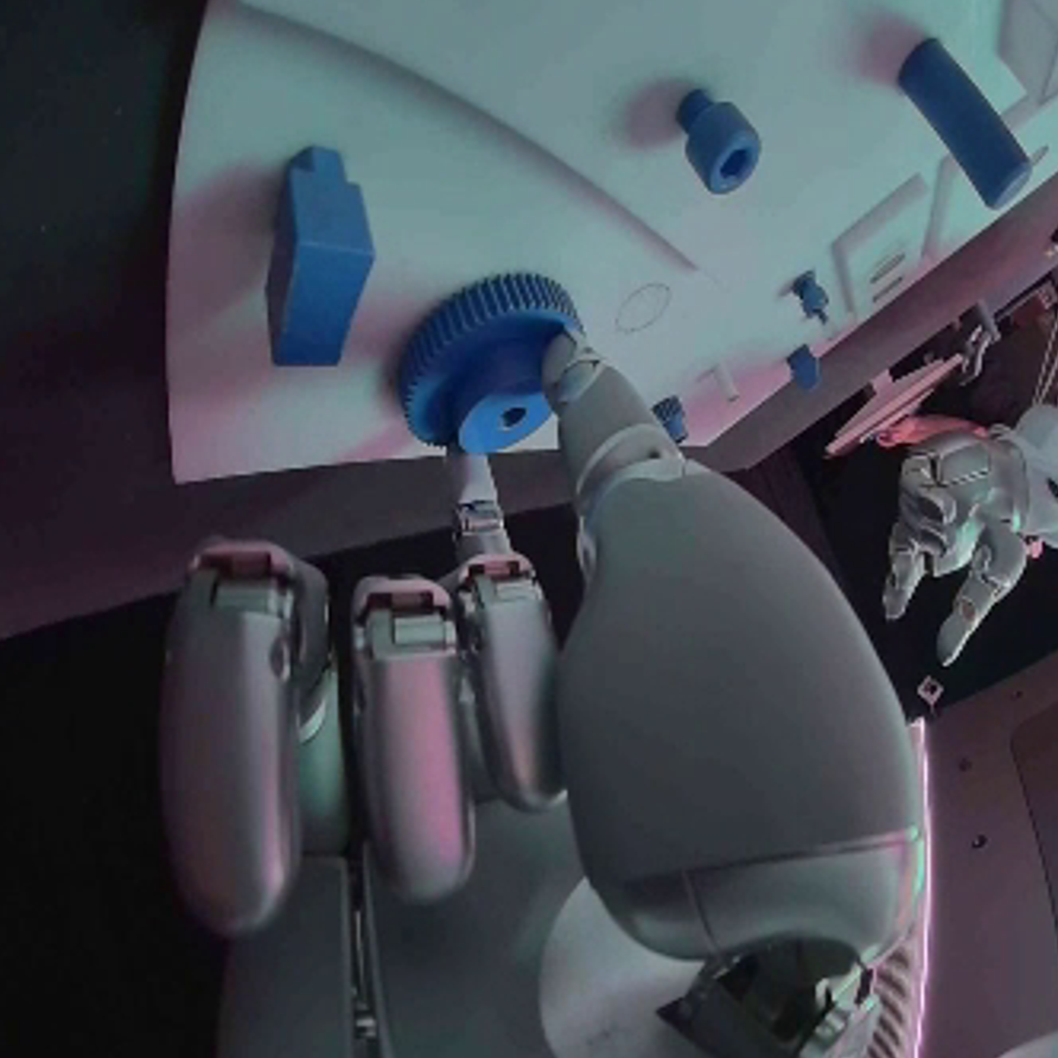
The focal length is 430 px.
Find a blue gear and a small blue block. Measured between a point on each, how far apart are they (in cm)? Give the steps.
Blue gear: at (466, 377), depth ≈ 11.2 cm
Small blue block: at (323, 250), depth ≈ 4.8 cm
Difference in the image plane ≈ 0.5 cm
Depth difference = 11.2 − 4.8 = 6.4 cm
Total distance = √(difference in the image plane² + depth difference²) = √(0.5² + 6.4²) = 6.4 cm
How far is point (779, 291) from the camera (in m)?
0.186
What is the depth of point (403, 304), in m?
0.096
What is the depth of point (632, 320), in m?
0.154
